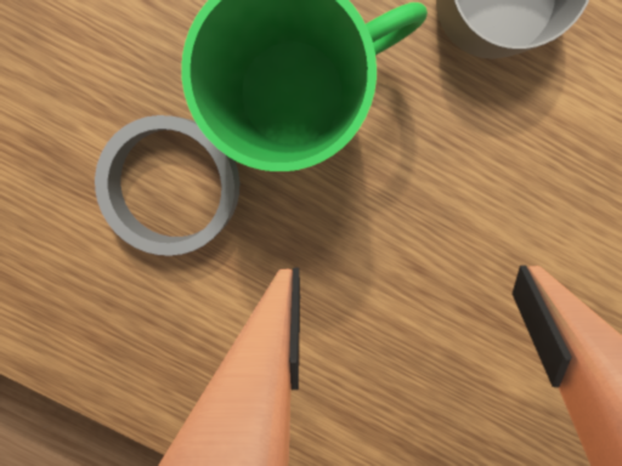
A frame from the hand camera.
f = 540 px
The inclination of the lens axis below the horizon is 80 degrees.
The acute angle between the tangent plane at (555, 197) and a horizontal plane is 0 degrees.
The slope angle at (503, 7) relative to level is 0 degrees.
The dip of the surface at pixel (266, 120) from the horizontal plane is 0 degrees.
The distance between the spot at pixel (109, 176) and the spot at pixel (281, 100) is 13cm.
